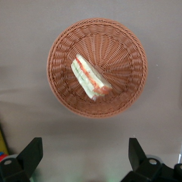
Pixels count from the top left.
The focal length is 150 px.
teleop here, will the basket near <120, 45> fit between the pads at 120 millimeters open? Return JSON.
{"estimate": false}
What's the depth of the basket near <120, 45> in this frame? Answer in mm. Return JSON.
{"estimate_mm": 448}
